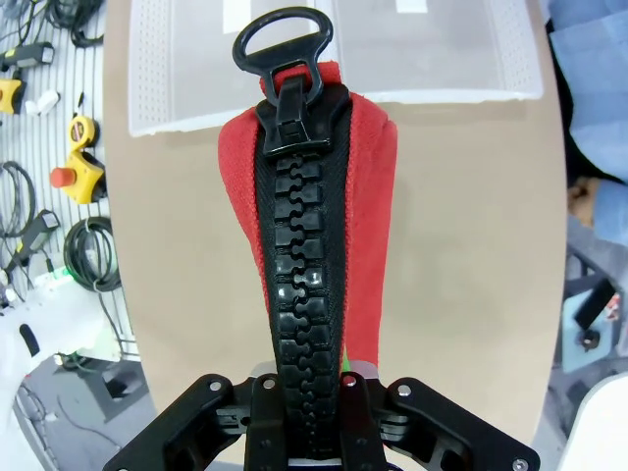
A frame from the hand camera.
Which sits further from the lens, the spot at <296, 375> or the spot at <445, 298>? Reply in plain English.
Between the spot at <445, 298> and the spot at <296, 375>, the more distant from the lens is the spot at <445, 298>.

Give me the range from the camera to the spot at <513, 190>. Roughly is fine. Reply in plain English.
The range from the camera to the spot at <513, 190> is 36 centimeters.

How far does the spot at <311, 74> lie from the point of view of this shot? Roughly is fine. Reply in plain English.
The estimated depth of the spot at <311, 74> from the camera is 11 centimeters.

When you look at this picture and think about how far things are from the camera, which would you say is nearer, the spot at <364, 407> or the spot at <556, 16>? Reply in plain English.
Comparing the spot at <364, 407> with the spot at <556, 16>, the nearer to the camera is the spot at <364, 407>.

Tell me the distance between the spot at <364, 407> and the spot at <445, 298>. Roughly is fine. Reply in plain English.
Measured in 3D, the distance from the spot at <364, 407> to the spot at <445, 298> is 33 centimeters.

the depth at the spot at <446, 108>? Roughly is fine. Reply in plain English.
Relative to the camera, the spot at <446, 108> sits at a depth of 36 centimeters.

